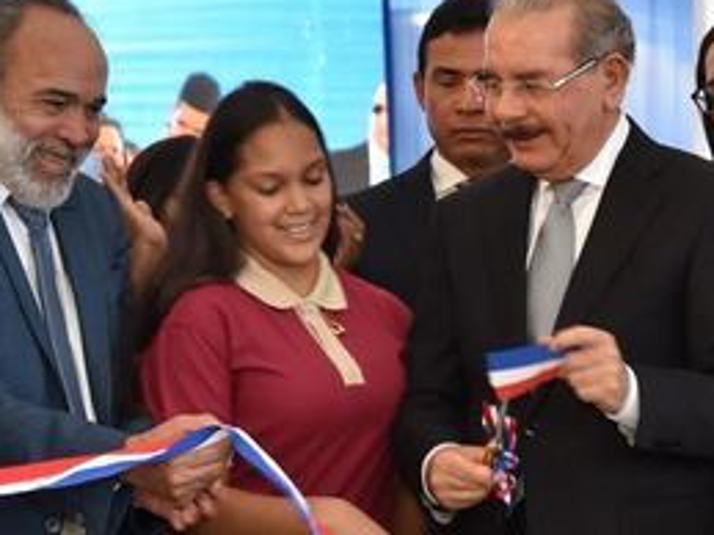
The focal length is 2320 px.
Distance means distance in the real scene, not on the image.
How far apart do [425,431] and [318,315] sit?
0.32 m

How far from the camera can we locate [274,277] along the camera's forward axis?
399cm

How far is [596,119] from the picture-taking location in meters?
3.77

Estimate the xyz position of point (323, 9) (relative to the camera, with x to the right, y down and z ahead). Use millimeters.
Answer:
(-134, -1050, 9512)

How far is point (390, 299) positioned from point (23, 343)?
0.72m

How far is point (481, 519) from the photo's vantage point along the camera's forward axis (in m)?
3.81

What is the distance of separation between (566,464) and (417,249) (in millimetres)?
1157

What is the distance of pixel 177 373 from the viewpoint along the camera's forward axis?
3.88 m

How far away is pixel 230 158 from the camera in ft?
13.1

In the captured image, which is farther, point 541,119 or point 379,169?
point 379,169

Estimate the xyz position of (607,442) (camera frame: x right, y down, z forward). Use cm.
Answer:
(40, 28, 368)

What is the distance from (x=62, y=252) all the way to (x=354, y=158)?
18.0ft

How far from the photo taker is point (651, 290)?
3710mm

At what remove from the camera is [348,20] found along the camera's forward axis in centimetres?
950

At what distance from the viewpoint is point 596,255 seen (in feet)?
12.3

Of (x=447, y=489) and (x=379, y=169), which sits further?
(x=379, y=169)

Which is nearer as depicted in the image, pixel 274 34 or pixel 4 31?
pixel 4 31

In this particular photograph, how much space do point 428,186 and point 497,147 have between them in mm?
182

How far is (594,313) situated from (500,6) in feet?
1.74

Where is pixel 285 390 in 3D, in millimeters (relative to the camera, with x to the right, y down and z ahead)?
(-120, 205, 3881)

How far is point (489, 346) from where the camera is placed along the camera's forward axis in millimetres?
3817
